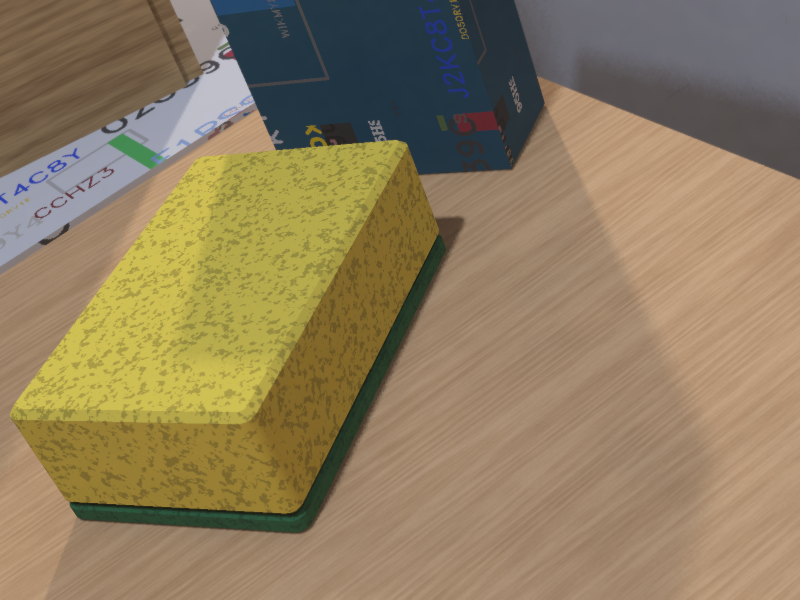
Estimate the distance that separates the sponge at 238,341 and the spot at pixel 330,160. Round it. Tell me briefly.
Close to 0.08 m.
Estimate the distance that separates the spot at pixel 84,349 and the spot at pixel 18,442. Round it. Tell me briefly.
Close to 0.07 m.
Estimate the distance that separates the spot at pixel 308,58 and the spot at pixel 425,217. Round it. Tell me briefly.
Close to 0.07 m.
